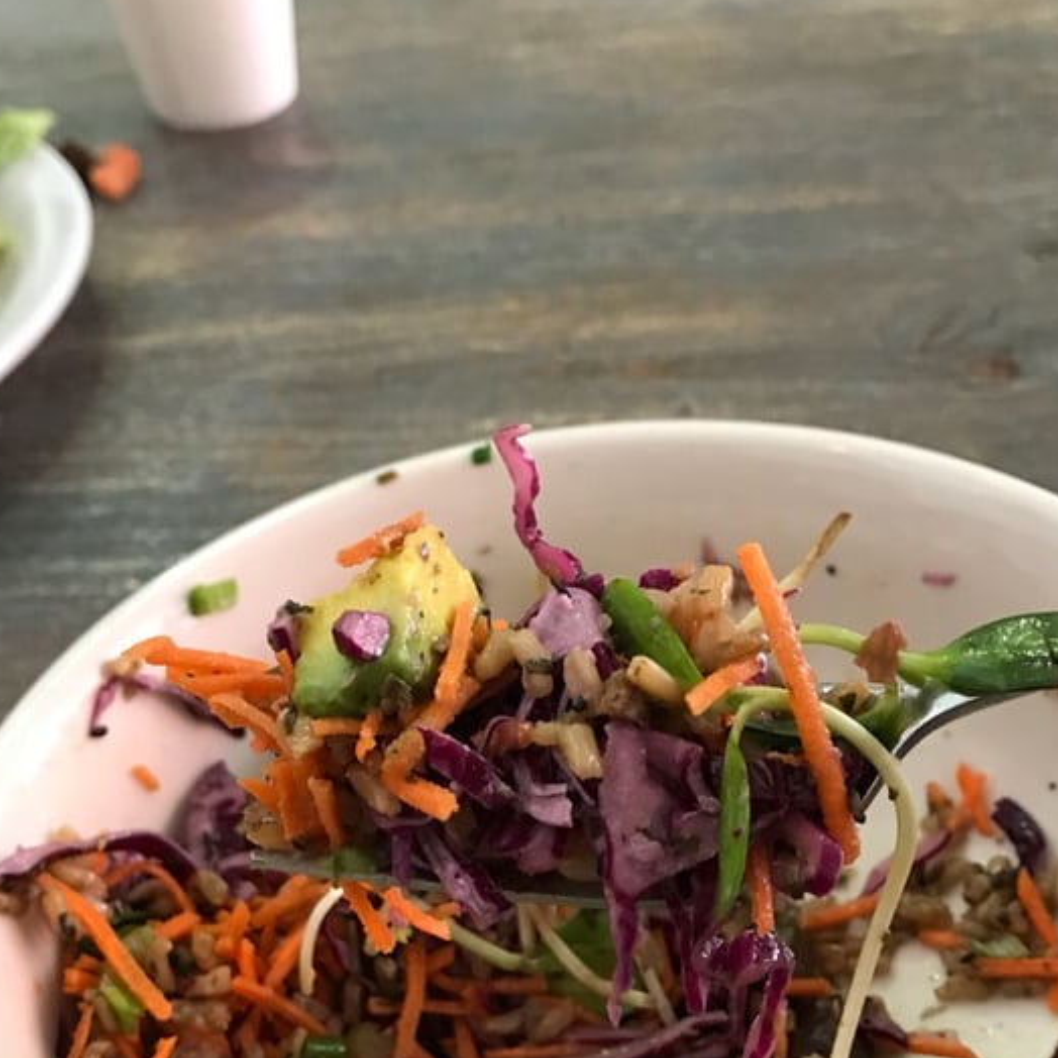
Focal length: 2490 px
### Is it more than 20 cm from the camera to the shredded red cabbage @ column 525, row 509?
yes

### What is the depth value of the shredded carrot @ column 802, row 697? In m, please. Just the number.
0.297

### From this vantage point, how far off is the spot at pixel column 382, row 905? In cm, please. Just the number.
32.4

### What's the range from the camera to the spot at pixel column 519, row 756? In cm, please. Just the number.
31.0

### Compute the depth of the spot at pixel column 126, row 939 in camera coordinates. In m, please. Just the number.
0.338

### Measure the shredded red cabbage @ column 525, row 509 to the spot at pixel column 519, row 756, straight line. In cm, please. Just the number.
4.0

